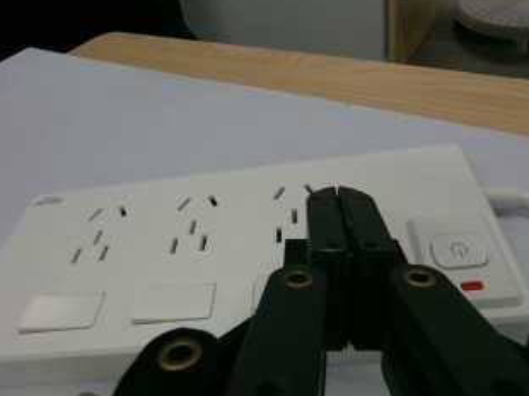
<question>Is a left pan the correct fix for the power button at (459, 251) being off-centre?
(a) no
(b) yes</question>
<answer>(a) no</answer>
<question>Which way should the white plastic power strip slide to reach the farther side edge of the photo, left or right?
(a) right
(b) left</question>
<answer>(a) right</answer>
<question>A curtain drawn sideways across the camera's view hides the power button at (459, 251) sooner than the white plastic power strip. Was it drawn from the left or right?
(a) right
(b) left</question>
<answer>(a) right</answer>
